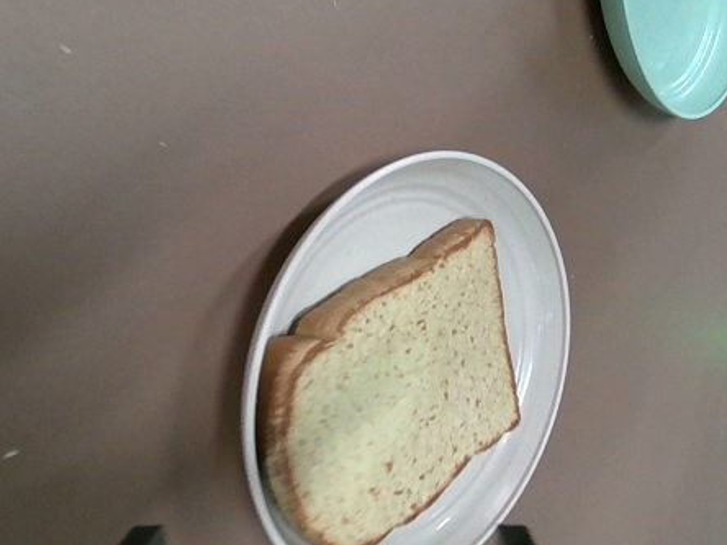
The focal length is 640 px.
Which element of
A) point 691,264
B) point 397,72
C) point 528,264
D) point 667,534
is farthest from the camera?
point 667,534

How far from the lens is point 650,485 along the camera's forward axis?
0.498 meters

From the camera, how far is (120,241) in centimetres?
20.8

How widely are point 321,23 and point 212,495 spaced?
0.186m

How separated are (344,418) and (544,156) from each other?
0.192m

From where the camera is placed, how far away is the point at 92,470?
20.9cm

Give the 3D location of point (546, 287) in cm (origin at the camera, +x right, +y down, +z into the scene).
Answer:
(9.6, 0.8, 33.2)

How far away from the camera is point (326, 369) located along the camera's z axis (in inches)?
9.30

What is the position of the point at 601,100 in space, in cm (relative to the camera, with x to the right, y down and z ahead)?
(14.2, -10.2, 38.1)

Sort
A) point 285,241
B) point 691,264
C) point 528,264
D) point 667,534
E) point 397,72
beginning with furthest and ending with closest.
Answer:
point 667,534 > point 691,264 > point 528,264 > point 397,72 > point 285,241

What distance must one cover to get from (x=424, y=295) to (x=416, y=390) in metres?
0.041

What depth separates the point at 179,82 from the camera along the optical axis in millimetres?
216

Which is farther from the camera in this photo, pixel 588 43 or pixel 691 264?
pixel 691 264

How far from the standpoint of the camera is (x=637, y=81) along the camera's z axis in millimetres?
362

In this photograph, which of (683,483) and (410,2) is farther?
(683,483)

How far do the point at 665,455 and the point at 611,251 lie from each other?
8.32 inches

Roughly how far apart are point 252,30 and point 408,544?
0.231 m

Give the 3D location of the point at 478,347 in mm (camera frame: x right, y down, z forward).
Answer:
(55, 36, 298)

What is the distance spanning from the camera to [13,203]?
18.7 cm

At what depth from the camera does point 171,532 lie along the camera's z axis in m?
0.230

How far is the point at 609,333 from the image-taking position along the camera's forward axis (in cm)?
42.2

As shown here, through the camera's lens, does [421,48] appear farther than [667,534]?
No

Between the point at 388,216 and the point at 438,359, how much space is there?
66 millimetres
